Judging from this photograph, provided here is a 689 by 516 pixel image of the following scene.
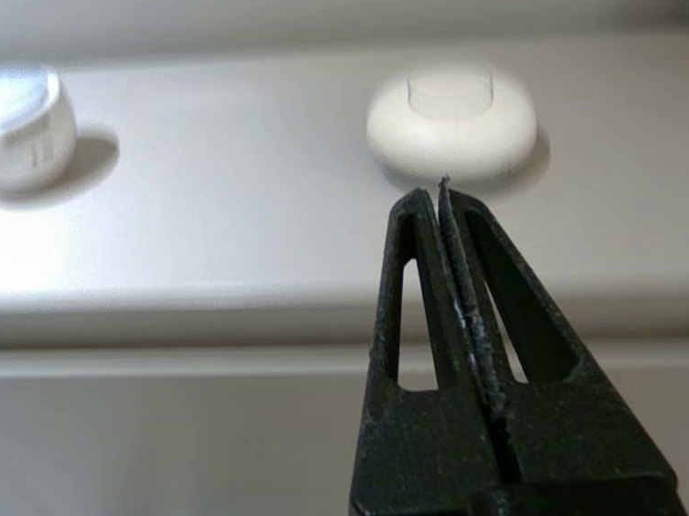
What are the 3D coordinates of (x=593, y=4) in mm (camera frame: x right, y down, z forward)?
(217, -221, 493)

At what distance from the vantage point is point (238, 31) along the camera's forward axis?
51.2 centimetres

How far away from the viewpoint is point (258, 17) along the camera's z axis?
0.502 metres

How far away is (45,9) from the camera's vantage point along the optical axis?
51.4cm

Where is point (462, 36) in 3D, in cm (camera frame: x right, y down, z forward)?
(10.3, -19.3, 50.0)

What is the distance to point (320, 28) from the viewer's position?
50.3cm

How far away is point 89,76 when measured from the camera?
1.685 ft

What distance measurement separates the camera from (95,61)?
538 millimetres

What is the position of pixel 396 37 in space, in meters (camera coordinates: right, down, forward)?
(0.045, -0.193, 0.502)

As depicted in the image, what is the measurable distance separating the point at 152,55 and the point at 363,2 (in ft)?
0.658

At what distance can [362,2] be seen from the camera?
0.484 meters

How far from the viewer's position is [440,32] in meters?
0.495

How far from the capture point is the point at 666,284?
29.7 centimetres
